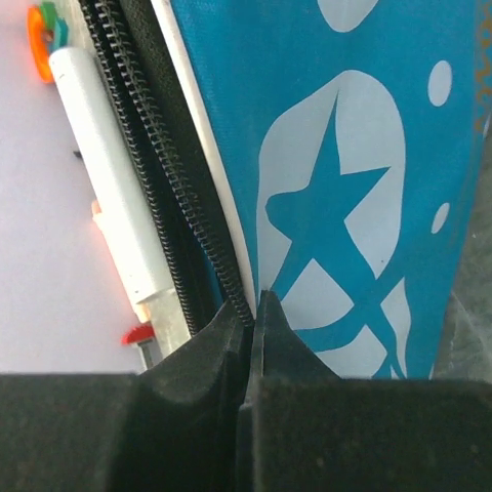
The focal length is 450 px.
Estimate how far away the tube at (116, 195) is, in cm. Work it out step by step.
Physical size: about 38.7 cm
Edge pixels: (67, 47), (150, 296)
Size in pixels = sqrt((150 - 67)^2 + (296 - 47)^2) = 262 px
Distance from the camera = focal length * physical size / size in pixels = 450 * 38.7 / 262 = 66.5 cm
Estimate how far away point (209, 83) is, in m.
0.098
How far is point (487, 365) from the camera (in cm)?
29.2
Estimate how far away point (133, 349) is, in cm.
79.4
